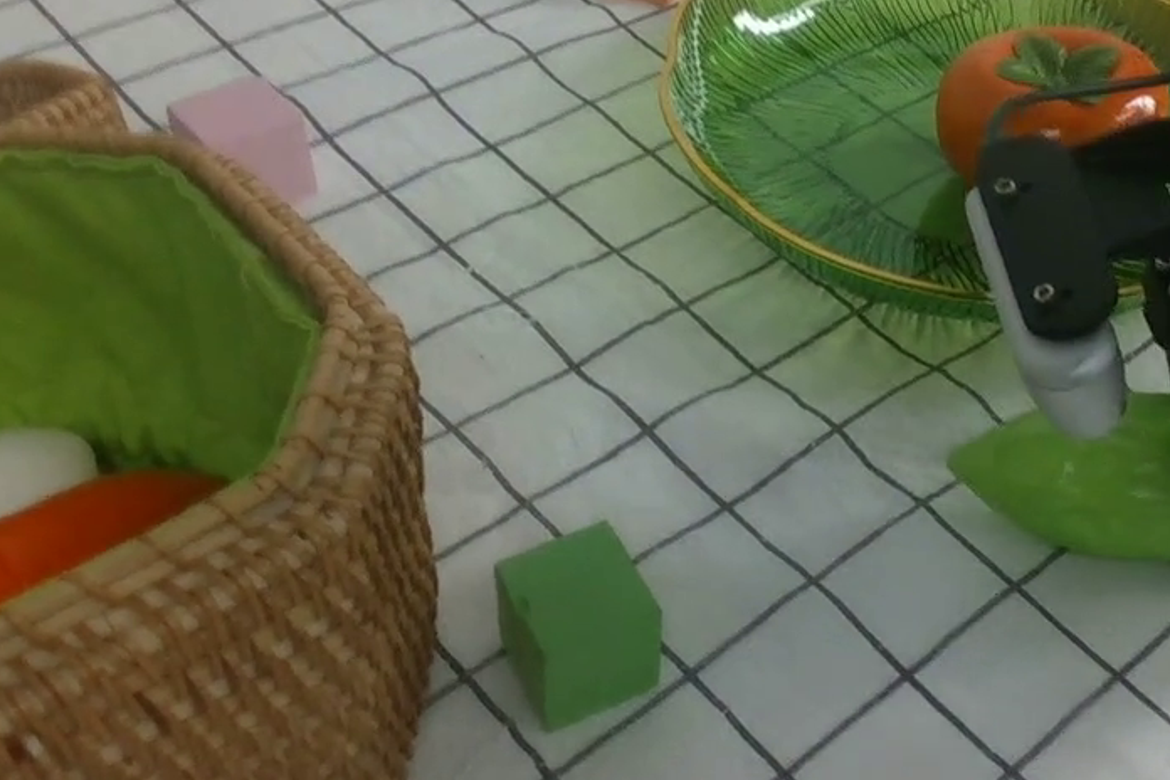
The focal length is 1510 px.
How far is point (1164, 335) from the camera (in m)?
0.455
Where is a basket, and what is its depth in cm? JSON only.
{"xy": [162, 720], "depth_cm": 30.1}
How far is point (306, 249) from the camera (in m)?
0.369
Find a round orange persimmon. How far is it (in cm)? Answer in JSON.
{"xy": [1027, 61], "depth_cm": 58.4}
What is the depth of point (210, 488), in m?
0.411
